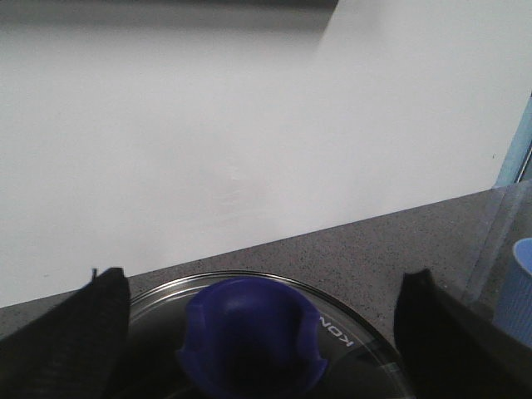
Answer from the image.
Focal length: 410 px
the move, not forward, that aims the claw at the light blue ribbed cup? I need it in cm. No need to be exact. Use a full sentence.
To aim the arm at the light blue ribbed cup, jog it 22 cm right and 17 cm down.

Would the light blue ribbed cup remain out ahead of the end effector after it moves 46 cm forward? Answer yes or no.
no

